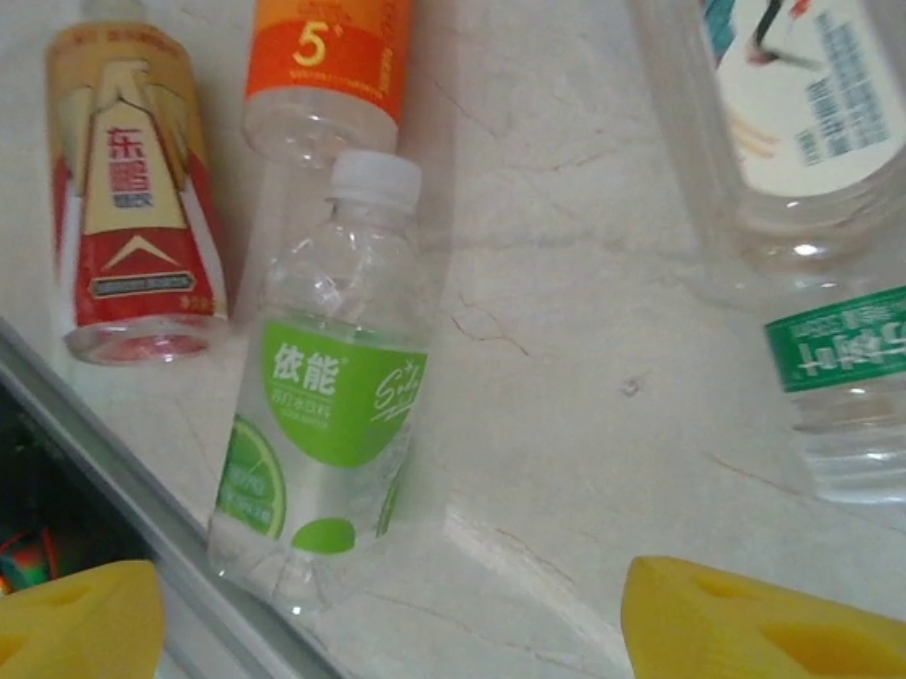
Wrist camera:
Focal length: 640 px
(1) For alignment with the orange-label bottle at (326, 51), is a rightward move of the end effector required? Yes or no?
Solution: no
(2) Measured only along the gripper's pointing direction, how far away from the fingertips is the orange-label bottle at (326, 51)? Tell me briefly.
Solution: Something like 16.4 cm.
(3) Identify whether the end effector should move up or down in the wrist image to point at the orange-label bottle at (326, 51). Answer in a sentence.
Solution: I'd say up.
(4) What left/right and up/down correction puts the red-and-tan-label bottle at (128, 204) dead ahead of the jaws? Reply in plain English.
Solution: 10.1 cm to the left and 1.4 cm up in the tool frame.
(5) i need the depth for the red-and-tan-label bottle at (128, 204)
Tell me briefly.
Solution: Maybe 24.9 cm.
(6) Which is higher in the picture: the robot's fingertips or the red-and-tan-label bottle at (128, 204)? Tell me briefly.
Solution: The red-and-tan-label bottle at (128, 204) is higher in the picture.
